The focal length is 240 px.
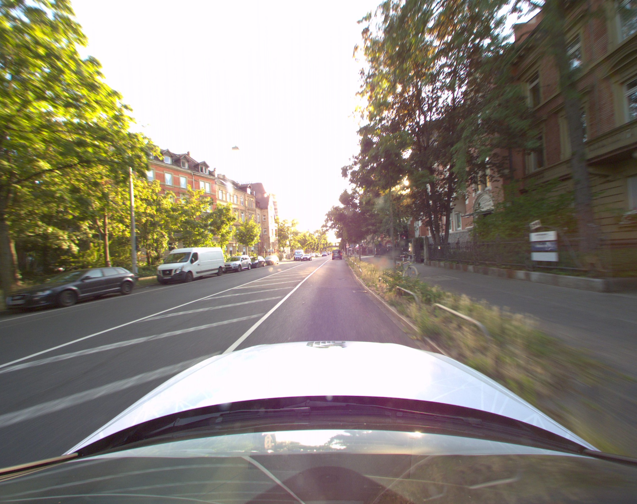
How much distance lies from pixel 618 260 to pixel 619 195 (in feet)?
22.7

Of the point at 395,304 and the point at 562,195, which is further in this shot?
the point at 562,195

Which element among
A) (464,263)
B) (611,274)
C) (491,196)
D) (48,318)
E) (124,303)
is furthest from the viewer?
(491,196)

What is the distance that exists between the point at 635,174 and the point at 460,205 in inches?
496

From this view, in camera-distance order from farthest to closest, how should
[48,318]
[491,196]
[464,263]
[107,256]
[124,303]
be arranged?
[107,256]
[491,196]
[464,263]
[124,303]
[48,318]

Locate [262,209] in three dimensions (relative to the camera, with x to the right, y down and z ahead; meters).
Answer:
(-15.87, -10.63, 62.80)

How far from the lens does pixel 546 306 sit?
15.2ft

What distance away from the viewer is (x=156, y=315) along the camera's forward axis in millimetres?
6209

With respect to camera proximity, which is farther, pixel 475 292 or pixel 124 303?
pixel 124 303

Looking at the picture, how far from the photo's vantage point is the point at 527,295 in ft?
18.5

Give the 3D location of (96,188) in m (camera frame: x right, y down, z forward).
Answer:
(-13.54, -3.64, 14.25)

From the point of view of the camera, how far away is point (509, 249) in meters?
10.5

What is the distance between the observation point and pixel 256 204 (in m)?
60.2

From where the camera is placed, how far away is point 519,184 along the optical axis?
13.1 meters

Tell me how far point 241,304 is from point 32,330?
180 inches

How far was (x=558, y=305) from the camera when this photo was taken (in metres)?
4.57

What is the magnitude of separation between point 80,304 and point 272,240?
56.2 metres

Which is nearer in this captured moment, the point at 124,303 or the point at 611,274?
the point at 611,274

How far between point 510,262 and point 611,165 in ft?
22.9

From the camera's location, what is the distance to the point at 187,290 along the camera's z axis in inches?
460

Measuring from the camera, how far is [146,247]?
2320cm

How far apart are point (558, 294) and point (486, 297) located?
149 cm

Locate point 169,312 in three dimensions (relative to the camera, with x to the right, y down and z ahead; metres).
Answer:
(-4.16, 1.67, 6.47)
